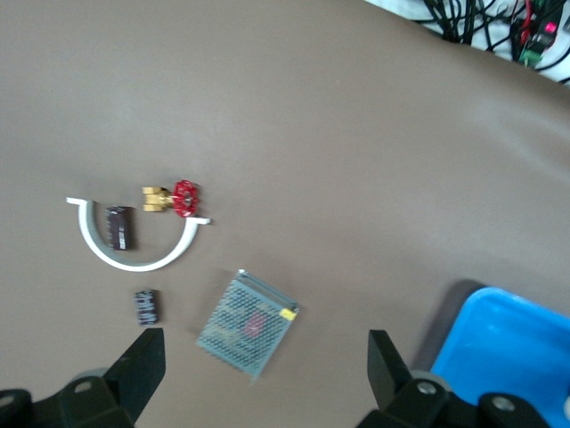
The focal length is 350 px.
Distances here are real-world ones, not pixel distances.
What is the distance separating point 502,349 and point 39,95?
0.78 metres

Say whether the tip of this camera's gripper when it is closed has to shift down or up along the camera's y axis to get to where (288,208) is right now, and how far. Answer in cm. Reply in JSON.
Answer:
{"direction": "up", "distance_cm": 7.6}

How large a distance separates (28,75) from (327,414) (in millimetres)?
668

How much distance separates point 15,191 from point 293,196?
0.41m

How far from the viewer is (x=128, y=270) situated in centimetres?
51.4

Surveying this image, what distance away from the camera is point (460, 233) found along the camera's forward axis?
506mm

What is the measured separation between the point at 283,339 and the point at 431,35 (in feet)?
1.60

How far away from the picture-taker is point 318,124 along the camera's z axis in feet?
1.62

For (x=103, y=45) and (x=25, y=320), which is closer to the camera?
(x=103, y=45)

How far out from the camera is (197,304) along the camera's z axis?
519mm

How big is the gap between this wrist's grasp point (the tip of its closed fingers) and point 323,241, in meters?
0.35

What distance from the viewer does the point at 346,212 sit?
50.5 centimetres

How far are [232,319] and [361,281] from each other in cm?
19.6

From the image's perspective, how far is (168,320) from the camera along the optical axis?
1.709 ft

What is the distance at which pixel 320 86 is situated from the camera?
0.49 meters

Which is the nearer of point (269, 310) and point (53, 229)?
point (269, 310)

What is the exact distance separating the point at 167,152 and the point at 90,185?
126 mm

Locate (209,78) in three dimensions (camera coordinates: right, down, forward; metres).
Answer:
(-0.111, -0.199, 0.489)

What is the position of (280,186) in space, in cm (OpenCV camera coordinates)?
(-1.0, -4.5, 50.2)

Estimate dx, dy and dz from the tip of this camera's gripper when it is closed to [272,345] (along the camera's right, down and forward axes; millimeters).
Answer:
(-11, 118, 321)

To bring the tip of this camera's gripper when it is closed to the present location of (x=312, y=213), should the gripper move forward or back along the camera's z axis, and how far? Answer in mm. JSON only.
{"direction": "forward", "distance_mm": 341}

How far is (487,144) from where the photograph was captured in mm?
495

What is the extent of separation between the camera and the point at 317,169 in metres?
0.50

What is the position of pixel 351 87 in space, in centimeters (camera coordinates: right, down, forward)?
(9.0, -18.4, 48.9)
